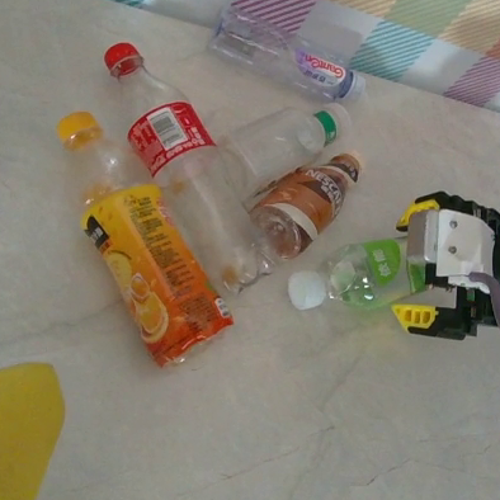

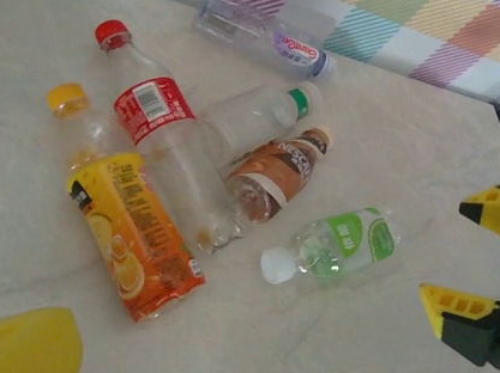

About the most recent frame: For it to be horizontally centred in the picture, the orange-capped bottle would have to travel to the right.
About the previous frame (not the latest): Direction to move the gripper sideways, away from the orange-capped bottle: right.
